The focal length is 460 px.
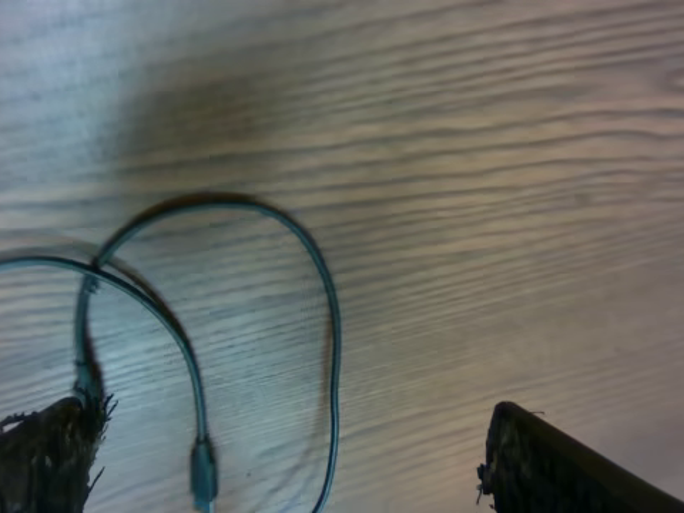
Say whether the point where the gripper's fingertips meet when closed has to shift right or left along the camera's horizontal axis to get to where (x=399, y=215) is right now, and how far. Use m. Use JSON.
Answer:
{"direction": "right", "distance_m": 0.035}

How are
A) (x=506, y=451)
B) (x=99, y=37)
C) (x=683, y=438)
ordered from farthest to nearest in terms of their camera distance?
1. (x=683, y=438)
2. (x=99, y=37)
3. (x=506, y=451)

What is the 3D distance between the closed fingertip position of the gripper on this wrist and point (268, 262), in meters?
0.12

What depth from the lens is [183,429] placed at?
0.743ft

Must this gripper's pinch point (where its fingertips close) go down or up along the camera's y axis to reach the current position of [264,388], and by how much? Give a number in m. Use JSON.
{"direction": "down", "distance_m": 0.032}

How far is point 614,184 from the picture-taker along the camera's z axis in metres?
0.25

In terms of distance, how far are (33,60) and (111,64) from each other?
0.03 metres

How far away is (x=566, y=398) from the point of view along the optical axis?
12.21 inches

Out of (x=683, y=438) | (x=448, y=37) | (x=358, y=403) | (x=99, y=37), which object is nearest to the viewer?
(x=99, y=37)

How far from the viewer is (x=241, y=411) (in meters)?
0.23

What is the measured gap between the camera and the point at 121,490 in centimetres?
23.1

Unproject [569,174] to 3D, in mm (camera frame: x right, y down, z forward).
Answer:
(110, -40, 235)

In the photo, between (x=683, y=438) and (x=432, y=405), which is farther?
(x=683, y=438)

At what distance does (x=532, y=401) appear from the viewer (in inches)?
11.85

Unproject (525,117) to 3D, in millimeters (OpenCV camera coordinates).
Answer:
(81, -62, 214)

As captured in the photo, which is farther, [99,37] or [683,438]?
[683,438]

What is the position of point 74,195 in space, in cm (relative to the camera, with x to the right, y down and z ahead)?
(-10.1, -2.3, 16.5)

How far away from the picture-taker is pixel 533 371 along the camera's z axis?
28.9 cm

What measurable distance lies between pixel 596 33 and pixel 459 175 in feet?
0.27

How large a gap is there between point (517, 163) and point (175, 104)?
15.4 centimetres

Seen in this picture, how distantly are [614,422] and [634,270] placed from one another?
0.12 meters

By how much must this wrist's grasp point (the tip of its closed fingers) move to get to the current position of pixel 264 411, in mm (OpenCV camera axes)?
(-31, 46, 143)

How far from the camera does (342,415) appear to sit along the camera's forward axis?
0.26 meters

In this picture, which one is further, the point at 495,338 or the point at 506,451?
the point at 495,338

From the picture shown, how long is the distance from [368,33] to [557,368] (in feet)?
0.75

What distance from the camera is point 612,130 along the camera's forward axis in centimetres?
23.2

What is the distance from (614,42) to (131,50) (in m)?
0.20
